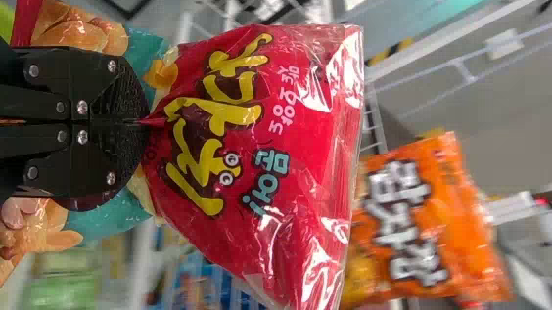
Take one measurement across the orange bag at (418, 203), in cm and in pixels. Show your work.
Physical span ≈ 14.8 cm
Endpoints: (415, 143), (425, 296)
Span in pixels = √((425 - 415)² + (296 - 143)²) = 153 px
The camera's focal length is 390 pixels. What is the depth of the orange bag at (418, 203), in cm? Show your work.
Distance = focal length · physical span / span in pixels = 390 · 14.8 / 153 = 37.7 cm
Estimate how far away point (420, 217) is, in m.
0.36
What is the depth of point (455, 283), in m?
0.34
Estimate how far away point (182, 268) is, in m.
0.45
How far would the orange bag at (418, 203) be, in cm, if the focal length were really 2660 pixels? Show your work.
Distance = focal length · physical span / span in pixels = 2660 · 14.8 / 153 = 257.3 cm
